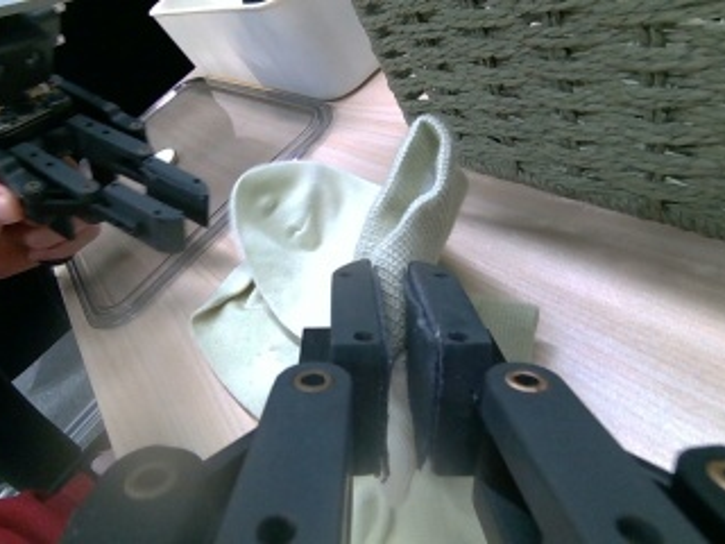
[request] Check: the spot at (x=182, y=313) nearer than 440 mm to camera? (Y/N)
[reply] Y
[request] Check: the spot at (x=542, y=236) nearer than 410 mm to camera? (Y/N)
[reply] Y
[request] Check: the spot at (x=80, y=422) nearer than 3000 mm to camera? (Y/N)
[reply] Y
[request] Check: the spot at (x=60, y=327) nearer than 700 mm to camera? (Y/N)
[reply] N
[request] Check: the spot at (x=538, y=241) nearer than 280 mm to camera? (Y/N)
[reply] Y
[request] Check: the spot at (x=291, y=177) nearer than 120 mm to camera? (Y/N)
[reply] N
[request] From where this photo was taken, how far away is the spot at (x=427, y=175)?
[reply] 149 mm
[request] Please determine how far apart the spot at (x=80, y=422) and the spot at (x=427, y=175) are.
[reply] 1448 mm
